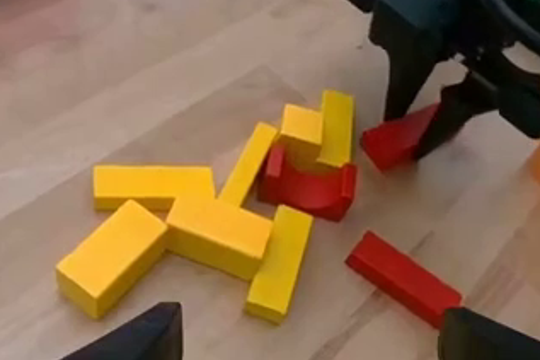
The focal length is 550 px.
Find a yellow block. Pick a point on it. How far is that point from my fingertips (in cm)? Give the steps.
Where the fingertips would meet: at (309, 335), depth ≈ 11.0 cm
Yellow block: at (101, 270), depth ≈ 29.7 cm
Ahead = object depth − fingertip depth = 29.7 − 11.0 = 18.7 cm
Right of the fingertips ≈ -9.5 cm
Down from the fingertips ≈ -0.2 cm
Distance = √(ahead² + right² + down²) = √(18.7² + (-9.5)² + (-0.2)²) = 21.0 cm
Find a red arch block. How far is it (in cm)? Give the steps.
Location: (319, 193)
Opposite edges: (265, 171), (353, 195)
Span in pixels = √((353 − 265)² + (195 − 171)²) = 91 px
Real span ≈ 6.1 cm
Depth = focal length × real span ÷ span in pixels = 550 × 6.1 ÷ 91 = 36.9 cm
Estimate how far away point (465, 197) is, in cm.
42.6
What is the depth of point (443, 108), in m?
0.38
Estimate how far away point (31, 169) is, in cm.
35.1
